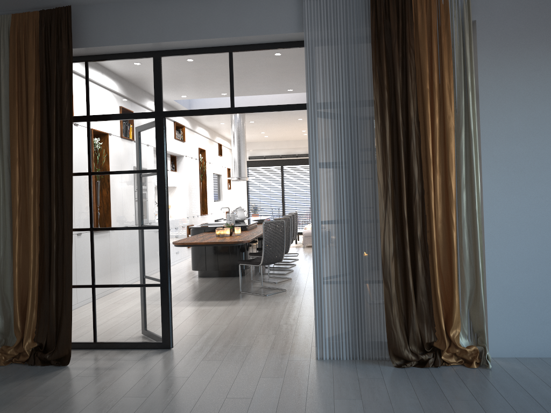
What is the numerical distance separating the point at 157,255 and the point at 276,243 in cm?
261

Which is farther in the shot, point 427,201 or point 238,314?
point 238,314

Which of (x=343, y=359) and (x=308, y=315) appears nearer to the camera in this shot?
(x=343, y=359)

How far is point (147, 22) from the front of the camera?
13.5 feet

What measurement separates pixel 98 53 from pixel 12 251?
1.92m

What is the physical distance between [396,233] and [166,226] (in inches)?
79.0

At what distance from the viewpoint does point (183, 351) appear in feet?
13.8

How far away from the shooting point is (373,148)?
3.86 m

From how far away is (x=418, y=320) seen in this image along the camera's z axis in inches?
147

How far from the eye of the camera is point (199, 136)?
1244 cm

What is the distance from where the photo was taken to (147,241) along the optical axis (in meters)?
4.33

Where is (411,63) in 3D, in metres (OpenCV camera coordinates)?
(1.08, -1.04, 3.79)

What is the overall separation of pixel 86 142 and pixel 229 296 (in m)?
3.07

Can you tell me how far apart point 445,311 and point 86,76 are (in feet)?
12.3

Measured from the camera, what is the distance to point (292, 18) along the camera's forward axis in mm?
3986

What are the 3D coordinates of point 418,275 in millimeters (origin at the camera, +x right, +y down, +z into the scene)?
(1121, 638, 3728)

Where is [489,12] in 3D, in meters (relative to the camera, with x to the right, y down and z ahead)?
(1.72, -1.45, 3.82)

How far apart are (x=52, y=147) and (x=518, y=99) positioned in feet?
12.6

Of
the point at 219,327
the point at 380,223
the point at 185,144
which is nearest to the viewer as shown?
the point at 380,223

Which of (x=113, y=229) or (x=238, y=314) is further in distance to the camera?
(x=238, y=314)

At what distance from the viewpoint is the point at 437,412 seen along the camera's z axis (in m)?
2.88

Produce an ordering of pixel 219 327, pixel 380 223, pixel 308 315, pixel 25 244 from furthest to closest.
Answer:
1. pixel 308 315
2. pixel 219 327
3. pixel 25 244
4. pixel 380 223

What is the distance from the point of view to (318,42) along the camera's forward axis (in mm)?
3937
